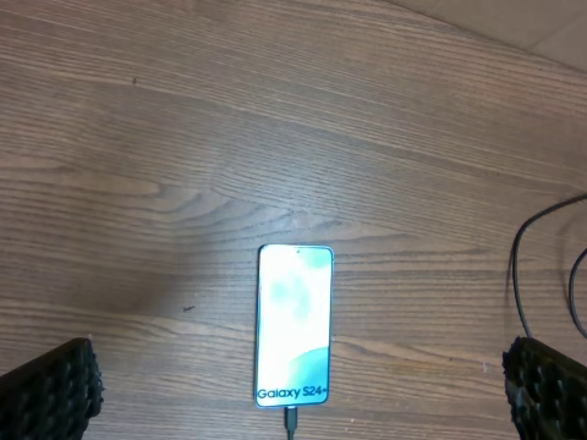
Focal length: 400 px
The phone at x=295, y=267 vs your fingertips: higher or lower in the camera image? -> Higher.
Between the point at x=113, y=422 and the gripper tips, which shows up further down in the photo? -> The point at x=113, y=422.
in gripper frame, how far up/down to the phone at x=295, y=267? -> Down by 14.2 cm.
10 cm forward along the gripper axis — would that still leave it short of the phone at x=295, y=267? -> Yep.
